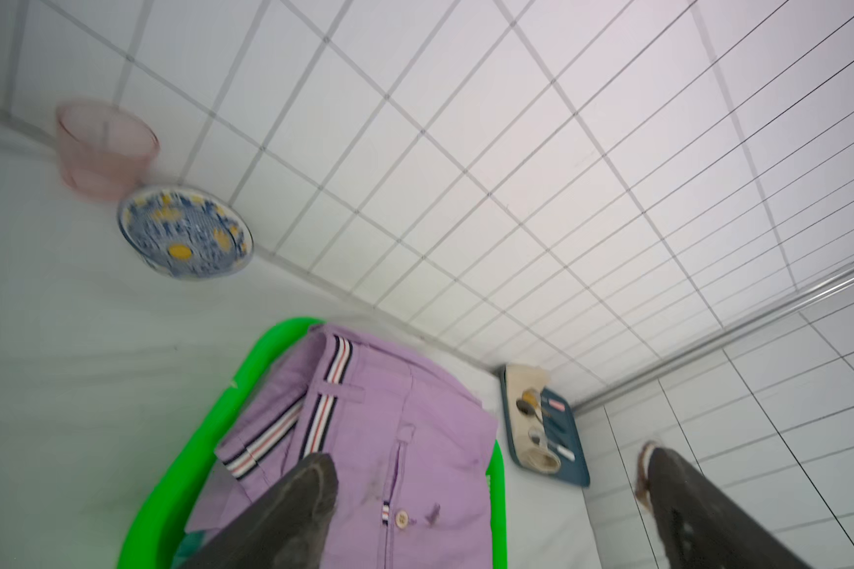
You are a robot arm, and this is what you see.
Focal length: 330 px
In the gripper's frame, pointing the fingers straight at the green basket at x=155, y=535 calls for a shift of 21 centimetres left and 16 centimetres down.
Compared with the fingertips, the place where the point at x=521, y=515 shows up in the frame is lower.
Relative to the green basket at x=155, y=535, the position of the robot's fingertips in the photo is higher.
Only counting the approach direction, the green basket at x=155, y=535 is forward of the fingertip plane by 6 centimetres.
